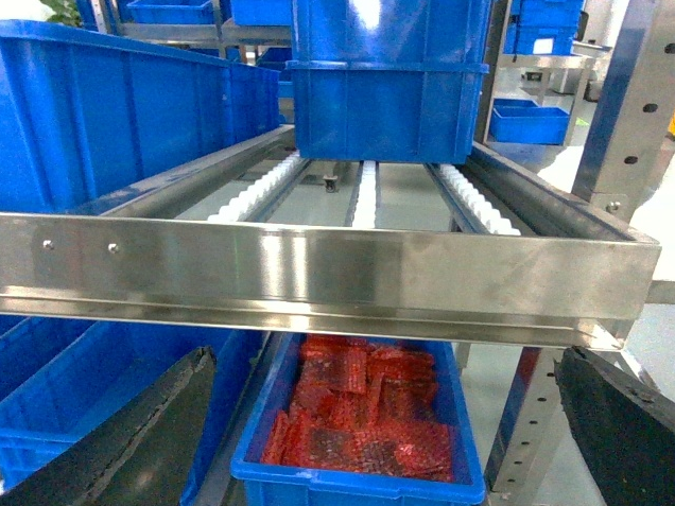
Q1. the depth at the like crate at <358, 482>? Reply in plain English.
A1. I'd estimate 56.2 cm.

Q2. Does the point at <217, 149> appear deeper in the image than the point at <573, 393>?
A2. Yes

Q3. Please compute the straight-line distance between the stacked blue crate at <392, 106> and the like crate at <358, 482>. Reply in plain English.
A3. Close to 61.1 cm.

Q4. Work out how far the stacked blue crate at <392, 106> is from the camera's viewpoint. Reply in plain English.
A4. The depth is 76.6 cm.

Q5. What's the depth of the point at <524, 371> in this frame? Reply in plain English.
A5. The depth is 59.1 cm.

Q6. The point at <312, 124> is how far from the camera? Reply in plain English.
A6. The camera is 79.8 cm from the point at <312, 124>.

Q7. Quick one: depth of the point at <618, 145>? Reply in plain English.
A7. I'd say 40.4 cm.

